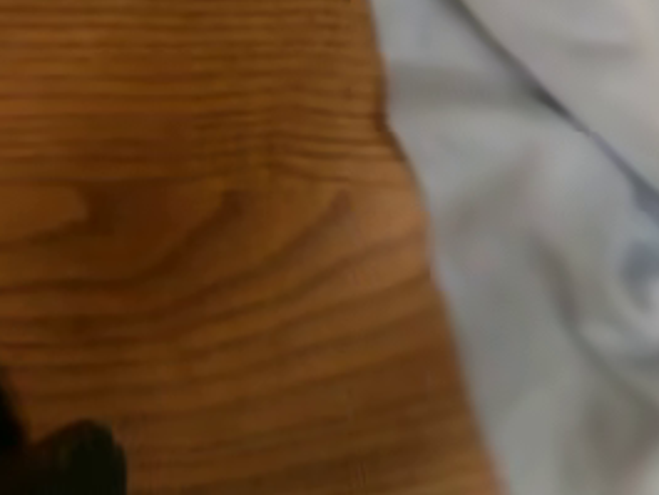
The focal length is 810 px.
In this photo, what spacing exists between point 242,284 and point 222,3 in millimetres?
77

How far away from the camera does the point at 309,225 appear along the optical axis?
23.2cm

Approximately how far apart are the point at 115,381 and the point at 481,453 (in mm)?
102

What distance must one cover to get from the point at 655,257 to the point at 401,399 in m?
0.084

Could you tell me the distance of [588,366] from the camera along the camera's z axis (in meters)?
0.230

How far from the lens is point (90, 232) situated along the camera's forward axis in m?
0.236

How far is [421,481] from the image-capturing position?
236mm

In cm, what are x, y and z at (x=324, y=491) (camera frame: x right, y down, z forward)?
(0.0, 6.8, 23.8)

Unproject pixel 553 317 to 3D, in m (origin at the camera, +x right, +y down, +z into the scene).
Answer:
(0.065, 0.021, 0.229)

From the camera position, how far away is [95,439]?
10.0 centimetres

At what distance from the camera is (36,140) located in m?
0.234

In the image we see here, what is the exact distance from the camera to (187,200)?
9.18 inches

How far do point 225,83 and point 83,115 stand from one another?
1.48 inches

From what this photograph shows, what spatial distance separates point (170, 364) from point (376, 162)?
0.078 m

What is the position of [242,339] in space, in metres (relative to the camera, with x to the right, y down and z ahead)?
(-0.022, 0.025, 0.236)

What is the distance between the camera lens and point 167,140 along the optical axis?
0.761ft

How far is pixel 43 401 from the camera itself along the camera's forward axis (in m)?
0.241

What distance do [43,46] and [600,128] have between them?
0.153 m
